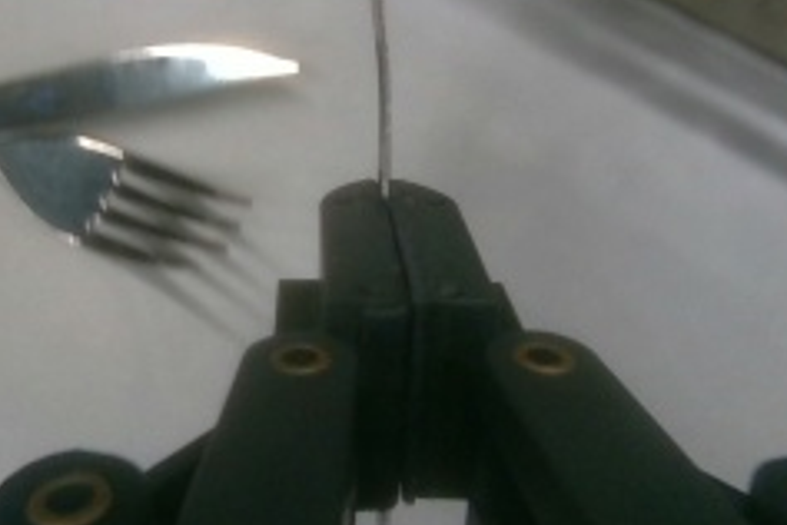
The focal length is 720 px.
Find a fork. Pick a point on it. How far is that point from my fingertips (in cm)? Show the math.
Where the fingertips would meet: pixel (375, 232), depth ≈ 11.2 cm
Fork: pixel (124, 207), depth ≈ 16.4 cm
Forward = object depth − fingertip depth = 16.4 − 11.2 = 5.2 cm
Right of the fingertips ≈ -5.3 cm
Down from the fingertips ≈ -0.2 cm
Distance = √(forward² + right² + down²) = √(5.2² + (-5.3)² + (-0.2)²) = 7.4 cm
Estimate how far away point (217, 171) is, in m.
0.168
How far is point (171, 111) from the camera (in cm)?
17.3
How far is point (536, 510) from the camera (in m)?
0.058
